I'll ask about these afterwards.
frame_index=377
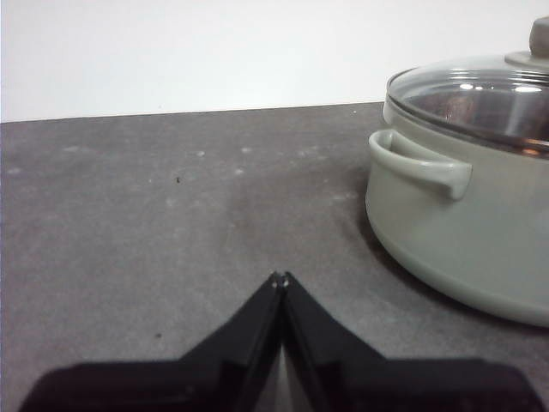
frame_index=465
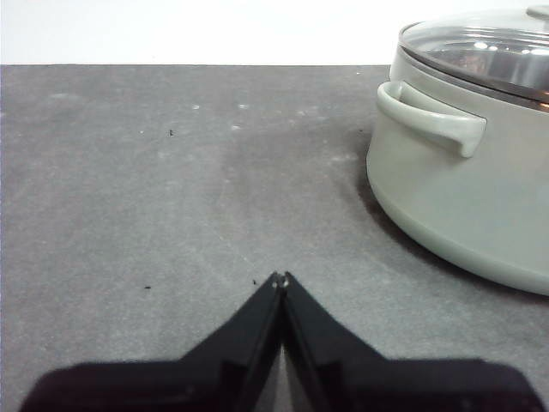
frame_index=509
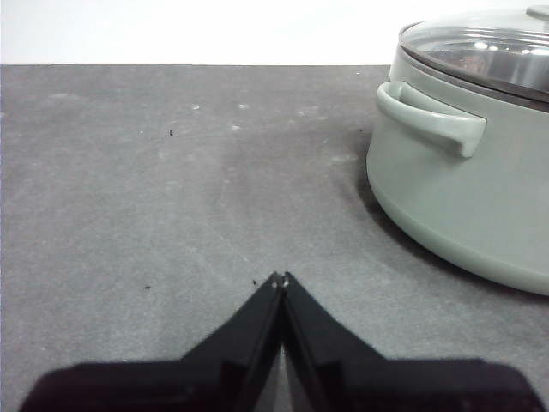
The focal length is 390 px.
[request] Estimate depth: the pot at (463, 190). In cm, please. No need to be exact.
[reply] about 25 centimetres
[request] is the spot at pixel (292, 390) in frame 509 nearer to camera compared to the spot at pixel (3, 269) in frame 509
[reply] yep
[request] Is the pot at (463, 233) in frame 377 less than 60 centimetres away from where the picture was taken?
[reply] yep
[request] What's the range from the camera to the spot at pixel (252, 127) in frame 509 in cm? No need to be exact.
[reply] about 50 centimetres
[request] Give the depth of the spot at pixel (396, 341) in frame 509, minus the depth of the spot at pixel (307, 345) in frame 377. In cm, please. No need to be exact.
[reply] 16 centimetres
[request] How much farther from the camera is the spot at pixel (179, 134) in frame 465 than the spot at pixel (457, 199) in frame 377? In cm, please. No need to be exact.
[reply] 22 centimetres
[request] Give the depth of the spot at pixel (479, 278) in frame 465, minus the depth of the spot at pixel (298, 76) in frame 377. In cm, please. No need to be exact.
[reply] -45 centimetres
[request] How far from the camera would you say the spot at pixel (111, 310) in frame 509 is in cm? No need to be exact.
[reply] about 25 centimetres
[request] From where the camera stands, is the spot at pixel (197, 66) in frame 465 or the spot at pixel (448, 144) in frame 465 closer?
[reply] the spot at pixel (448, 144) in frame 465
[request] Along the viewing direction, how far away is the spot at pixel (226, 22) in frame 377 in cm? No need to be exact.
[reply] about 68 centimetres
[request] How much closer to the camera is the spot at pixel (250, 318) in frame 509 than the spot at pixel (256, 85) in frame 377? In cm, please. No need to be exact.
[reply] 64 centimetres
